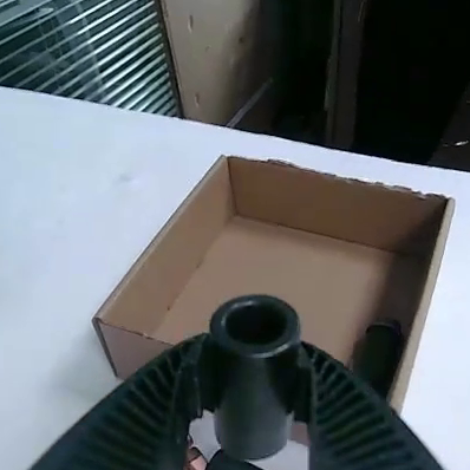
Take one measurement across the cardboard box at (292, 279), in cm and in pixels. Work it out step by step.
Physical size ≈ 15.7 cm
Edge pixels: (134, 262), (430, 295)
Size in pixels = √((430 - 134)² + (295 - 262)²) = 298 px
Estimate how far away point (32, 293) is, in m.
0.339
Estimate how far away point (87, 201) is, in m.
0.405
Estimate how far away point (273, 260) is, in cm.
35.2
